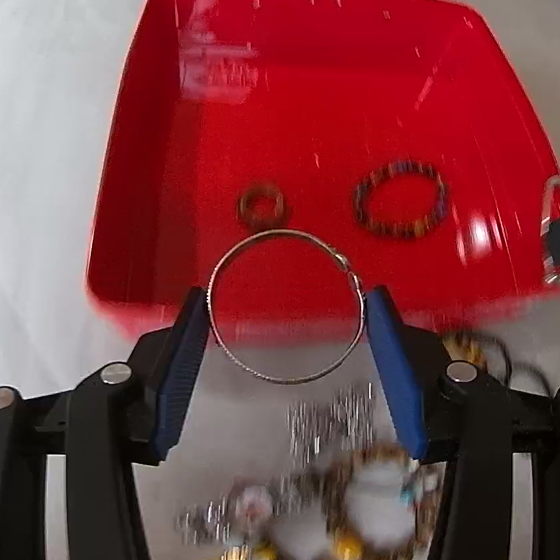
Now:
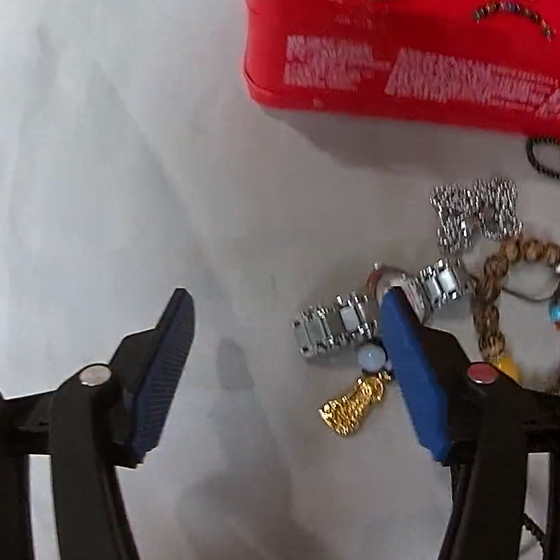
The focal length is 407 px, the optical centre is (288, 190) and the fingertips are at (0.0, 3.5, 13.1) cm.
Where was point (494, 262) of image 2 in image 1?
[341, 470]
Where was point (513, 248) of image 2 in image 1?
[359, 457]
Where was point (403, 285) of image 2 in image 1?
[258, 499]
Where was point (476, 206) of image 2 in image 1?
[328, 421]
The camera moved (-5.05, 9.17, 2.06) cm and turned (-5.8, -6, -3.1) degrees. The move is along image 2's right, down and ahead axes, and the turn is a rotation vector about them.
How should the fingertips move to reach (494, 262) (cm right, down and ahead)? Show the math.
Match in image 1: (341, 470)
Lens distortion: too large to triangulate
Depth ≈ 15.4 cm
Right of the camera ≈ 8.7 cm
Down from the camera ≈ 3.0 cm
Offset = (right, down, depth) - fingertips = (8.7, 3.0, 15.4) - (0.0, 3.5, 13.1) = (8.7, -0.5, 2.3) cm
If I closed now, would that point be between the fingertips? no
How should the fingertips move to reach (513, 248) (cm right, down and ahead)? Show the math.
Match in image 1: (359, 457)
Lens distortion: too large to triangulate
Depth ≈ 15.6 cm
Right of the camera ≈ 9.8 cm
Down from the camera ≈ 2.5 cm
Offset = (right, down, depth) - fingertips = (9.8, 2.5, 15.6) - (0.0, 3.5, 13.1) = (9.8, -1.0, 2.5) cm
If I closed now, would that point be between the fingertips? no
